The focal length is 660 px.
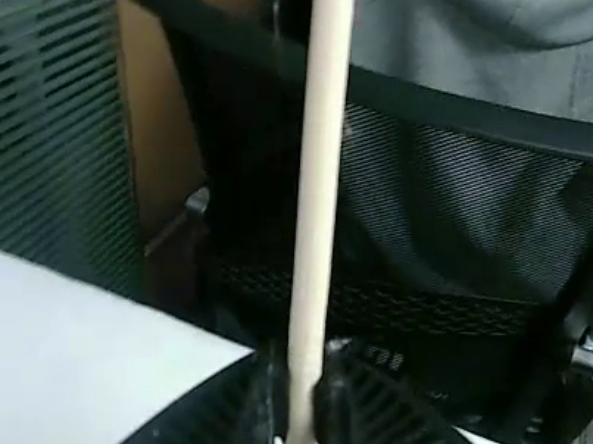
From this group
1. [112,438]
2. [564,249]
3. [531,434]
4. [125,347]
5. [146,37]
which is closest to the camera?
[112,438]

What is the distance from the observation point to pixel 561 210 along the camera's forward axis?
0.517 meters

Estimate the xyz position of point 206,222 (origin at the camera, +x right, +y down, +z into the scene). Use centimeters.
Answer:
(-10.5, 0.1, 79.1)

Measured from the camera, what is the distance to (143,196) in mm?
1240

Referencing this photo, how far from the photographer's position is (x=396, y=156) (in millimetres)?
526

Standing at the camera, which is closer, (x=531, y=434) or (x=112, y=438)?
(x=112, y=438)

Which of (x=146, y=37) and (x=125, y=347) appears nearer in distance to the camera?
(x=125, y=347)

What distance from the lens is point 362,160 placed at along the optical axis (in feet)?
1.804

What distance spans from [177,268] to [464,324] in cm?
77.6

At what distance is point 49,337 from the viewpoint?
0.484 meters

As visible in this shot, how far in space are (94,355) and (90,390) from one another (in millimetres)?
32

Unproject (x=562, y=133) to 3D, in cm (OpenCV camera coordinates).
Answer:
(17.9, -6.0, 44.0)

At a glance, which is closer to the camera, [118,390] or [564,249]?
[118,390]

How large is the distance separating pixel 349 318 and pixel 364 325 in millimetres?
19

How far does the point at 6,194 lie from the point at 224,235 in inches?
15.70

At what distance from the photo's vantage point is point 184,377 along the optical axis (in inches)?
18.23

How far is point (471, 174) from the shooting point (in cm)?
50.9

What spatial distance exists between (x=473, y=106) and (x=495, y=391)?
0.413 metres

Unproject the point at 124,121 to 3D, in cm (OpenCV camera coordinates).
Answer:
(-28.5, -16.6, 114.3)

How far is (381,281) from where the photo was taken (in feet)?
2.206

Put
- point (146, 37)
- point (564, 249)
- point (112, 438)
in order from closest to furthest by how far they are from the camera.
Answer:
point (112, 438)
point (564, 249)
point (146, 37)

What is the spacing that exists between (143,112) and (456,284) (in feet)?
2.344

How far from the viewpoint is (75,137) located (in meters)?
1.066
